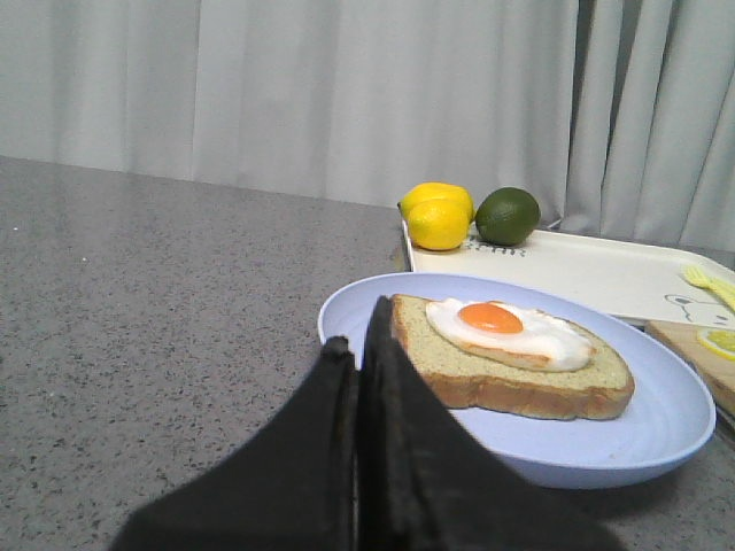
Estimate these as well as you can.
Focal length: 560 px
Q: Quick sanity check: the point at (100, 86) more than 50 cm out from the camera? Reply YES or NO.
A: YES
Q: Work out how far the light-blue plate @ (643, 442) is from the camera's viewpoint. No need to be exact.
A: Approximately 30 cm
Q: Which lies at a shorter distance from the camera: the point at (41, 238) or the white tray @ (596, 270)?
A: The point at (41, 238)
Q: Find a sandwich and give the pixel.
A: (510, 356)
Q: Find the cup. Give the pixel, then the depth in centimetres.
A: Cup not found
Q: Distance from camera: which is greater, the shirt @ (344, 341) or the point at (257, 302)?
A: Can't see any shirt
